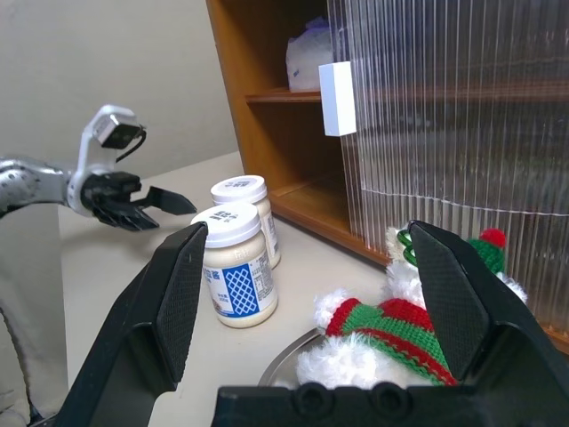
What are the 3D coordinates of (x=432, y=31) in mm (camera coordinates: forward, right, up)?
(217, 94, 113)

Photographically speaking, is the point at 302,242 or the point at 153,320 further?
the point at 302,242

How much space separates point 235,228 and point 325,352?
120mm

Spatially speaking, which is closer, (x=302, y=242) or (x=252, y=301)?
(x=252, y=301)

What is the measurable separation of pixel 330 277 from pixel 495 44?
0.228 metres

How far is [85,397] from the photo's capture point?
0.057 m

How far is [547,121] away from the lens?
0.608 feet

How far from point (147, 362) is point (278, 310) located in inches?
9.96

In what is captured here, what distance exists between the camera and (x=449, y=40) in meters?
0.211

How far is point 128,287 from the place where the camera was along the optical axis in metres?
0.076

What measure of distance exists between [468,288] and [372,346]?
0.113m

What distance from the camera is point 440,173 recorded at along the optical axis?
247 mm

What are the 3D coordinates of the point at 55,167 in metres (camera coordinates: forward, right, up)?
(0.423, -0.272, 0.055)

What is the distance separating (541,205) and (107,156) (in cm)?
42.0

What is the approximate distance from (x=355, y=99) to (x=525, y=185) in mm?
140

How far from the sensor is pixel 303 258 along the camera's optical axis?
1.259ft

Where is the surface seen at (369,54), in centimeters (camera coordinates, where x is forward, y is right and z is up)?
(26.1, 6.6, 11.8)

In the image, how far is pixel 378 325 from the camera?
187 mm

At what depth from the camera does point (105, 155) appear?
0.414 meters

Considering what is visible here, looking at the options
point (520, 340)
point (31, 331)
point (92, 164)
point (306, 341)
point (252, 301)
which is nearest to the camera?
point (520, 340)

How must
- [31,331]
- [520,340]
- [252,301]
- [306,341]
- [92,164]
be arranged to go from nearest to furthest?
1. [520,340]
2. [306,341]
3. [252,301]
4. [92,164]
5. [31,331]

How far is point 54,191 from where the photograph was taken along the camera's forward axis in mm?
423

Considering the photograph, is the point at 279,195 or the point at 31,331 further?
the point at 31,331
